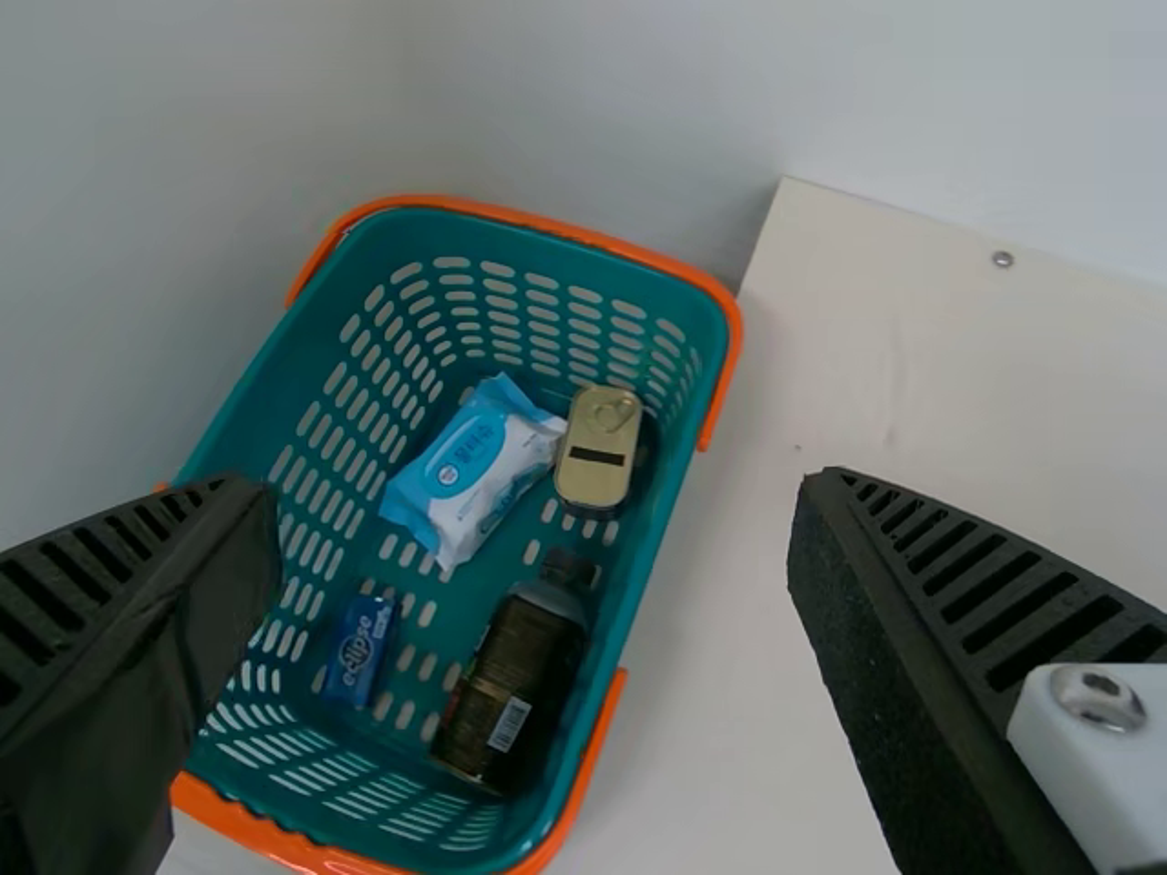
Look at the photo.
1. Any idea how wide the wet wipes pack is? No need to be exact.
roughly 8 cm
2. What depth would a depth sensor at the camera report for the basket? No need to be exact.
roughly 48 cm
3. how long the wet wipes pack is? No need to be exact.
roughly 14 cm
